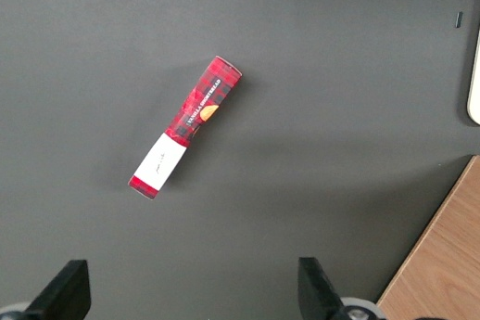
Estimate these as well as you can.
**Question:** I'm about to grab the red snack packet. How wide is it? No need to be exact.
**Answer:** 3 cm

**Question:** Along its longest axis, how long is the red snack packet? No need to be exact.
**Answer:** 21 cm

